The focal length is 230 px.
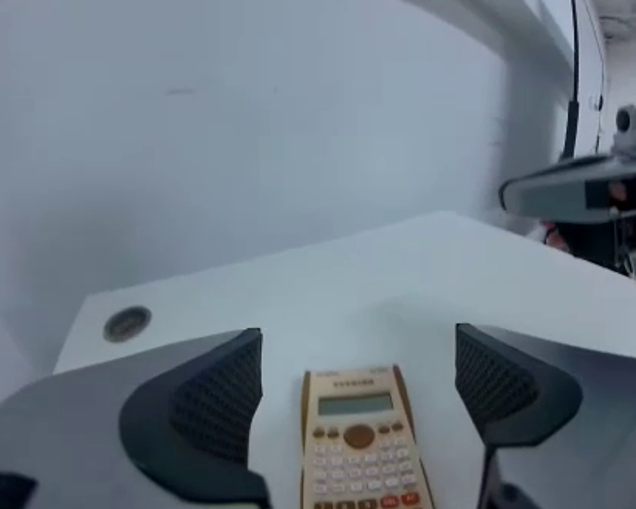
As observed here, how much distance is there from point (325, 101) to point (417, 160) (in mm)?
328

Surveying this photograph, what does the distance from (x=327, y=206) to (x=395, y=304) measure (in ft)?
1.04

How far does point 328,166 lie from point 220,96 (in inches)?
10.51

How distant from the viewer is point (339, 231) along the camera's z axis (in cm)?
58.6

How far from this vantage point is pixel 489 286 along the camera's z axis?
0.29 meters

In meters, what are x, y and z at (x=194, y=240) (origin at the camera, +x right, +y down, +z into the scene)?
(-0.249, -0.021, 0.457)

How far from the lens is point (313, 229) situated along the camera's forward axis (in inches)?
21.88

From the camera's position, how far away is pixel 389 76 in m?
0.45

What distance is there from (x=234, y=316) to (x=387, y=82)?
1.937 feet

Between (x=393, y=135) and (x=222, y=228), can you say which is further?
(x=393, y=135)

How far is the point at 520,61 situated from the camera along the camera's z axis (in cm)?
58.9

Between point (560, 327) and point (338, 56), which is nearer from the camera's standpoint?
point (560, 327)

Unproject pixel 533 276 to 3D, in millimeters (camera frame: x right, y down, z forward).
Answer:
(339, 51, 285)

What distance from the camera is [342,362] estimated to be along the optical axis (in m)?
0.23

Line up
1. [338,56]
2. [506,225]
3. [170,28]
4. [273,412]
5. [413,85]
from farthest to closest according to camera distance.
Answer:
[506,225]
[413,85]
[338,56]
[170,28]
[273,412]

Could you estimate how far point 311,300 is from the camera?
319 mm

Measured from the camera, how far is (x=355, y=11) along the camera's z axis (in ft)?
1.13

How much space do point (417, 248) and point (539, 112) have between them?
1351 mm

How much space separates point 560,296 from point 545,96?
4.880 ft

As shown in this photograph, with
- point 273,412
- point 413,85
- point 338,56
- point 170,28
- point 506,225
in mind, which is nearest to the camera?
point 273,412

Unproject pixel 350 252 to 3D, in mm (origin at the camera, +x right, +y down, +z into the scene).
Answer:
(60, -2, 433)

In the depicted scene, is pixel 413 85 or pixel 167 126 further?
pixel 413 85

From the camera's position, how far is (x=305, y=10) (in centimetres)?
31.9
